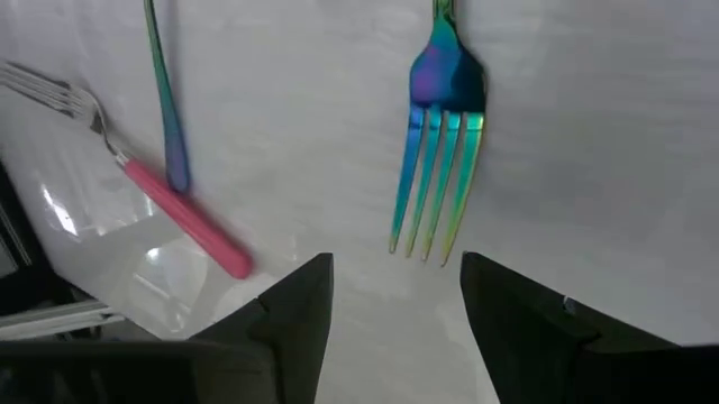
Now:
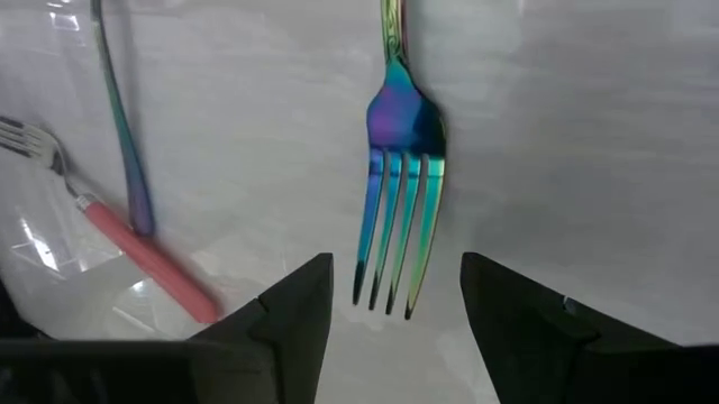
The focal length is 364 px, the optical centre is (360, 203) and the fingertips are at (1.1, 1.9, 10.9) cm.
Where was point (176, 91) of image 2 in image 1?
[218, 48]
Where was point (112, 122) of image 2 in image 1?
[154, 80]
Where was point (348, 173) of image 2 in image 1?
[388, 131]
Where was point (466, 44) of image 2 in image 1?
[511, 0]
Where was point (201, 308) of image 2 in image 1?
[234, 262]
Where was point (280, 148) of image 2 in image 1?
[320, 107]
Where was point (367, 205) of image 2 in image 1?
[406, 161]
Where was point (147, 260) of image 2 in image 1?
[183, 216]
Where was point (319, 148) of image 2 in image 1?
[360, 107]
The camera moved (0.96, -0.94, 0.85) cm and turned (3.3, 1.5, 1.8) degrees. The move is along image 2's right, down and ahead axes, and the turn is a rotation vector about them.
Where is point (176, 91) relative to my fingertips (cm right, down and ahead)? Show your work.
Match in image 1: (218, 48)
Lens distortion: small
Corrected for the turn = (218, 48) rotated by (-3.3, -1.5, -1.8) degrees = (206, 75)
Parallax in x = 206 − 176 = 30 px
Pixels from centre = 206 − 360 = -154 px
Depth = (focal length × move right − pixels from centre × move ahead) / parallax = (364 × 0.96 − (-154) × 0.85) / 30 = (349.44 − (-130.9)) / 30 = 480.34 / 30 = 16.0 cm
Right of the camera = (x − centre x) × depth / focal length = (176 − 360) × 16.0 / 364 = -8.1 cm
Down from the camera = (y − centre y) × depth / focal length = (91 − 203) × 16.0 / 364 = -4.9 cm
From the fingertips = (right, down, depth) − fingertips = (-8.1, -4.9, 16.0) − (1.1, 1.9, 10.9) = (-9.2, -6.8, 5.1) cm
Between the fingers? no
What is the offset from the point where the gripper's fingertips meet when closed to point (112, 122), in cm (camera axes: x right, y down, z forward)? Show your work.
Match in image 1: (154, 80)
Lens distortion: small
Corrected for the turn = (154, 80) rotated by (-3.3, -1.5, -1.8) degrees = (141, 108)
Parallax in x = 141 − 112 = 29 px
Pixels from centre = 141 − 360 = -219 px
Depth = (focal length × move right − pixels from centre × move ahead) / parallax = (364 × 0.96 − (-219) × 0.85) / 29 = (349.44 − (-186.15)) / 29 = 535.59 / 29 = 18.5 cm
Right of the camera ≈ -12.8 cm
Down from the camera ≈ -4.2 cm
From the fingertips = (right, down, depth) − fingertips = (-12.8, -4.2, 18.5) − (1.1, 1.9, 10.9) = (-13.9, -6.1, 7.6) cm
Between the fingers? no
